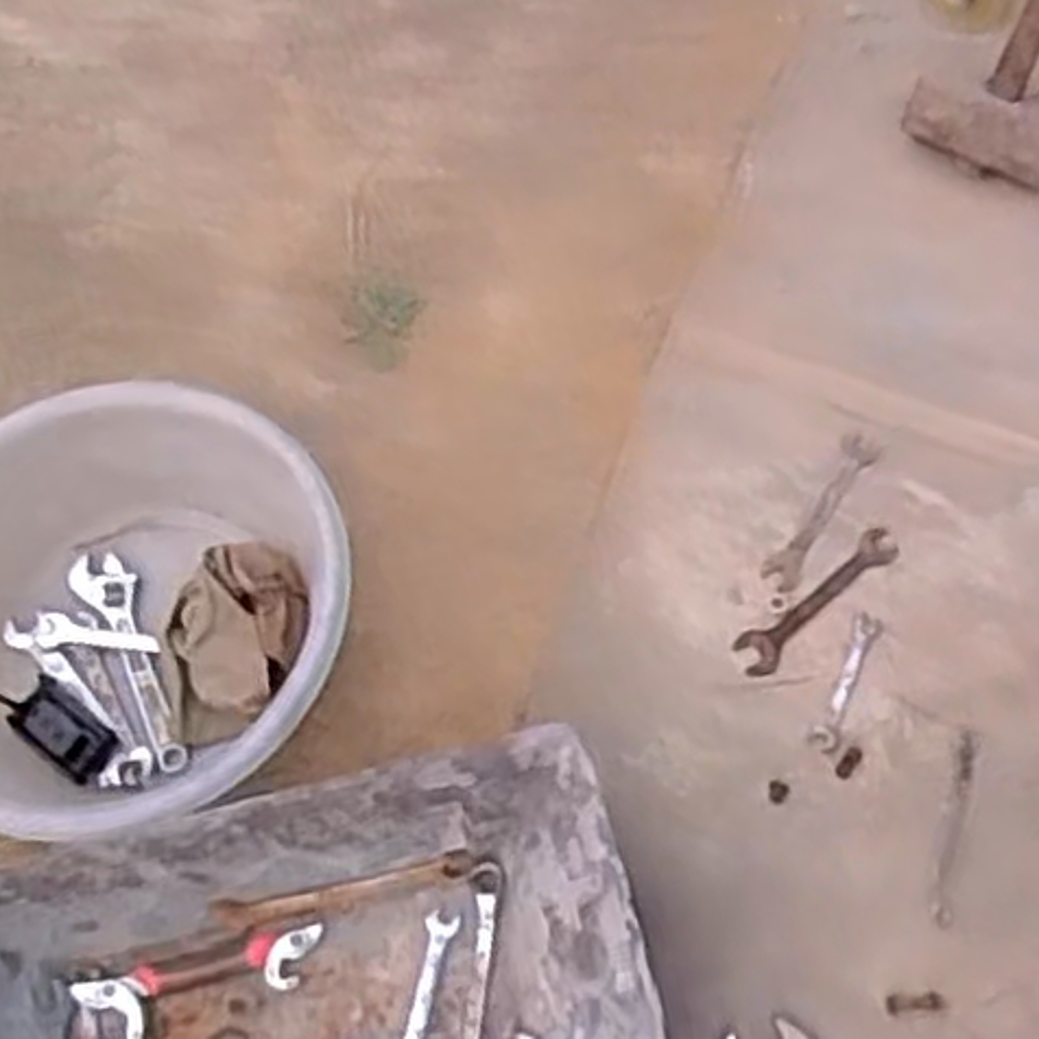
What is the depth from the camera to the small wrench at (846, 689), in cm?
107.9
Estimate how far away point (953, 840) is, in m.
1.032
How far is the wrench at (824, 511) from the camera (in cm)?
114.9
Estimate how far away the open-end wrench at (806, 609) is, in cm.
111.4
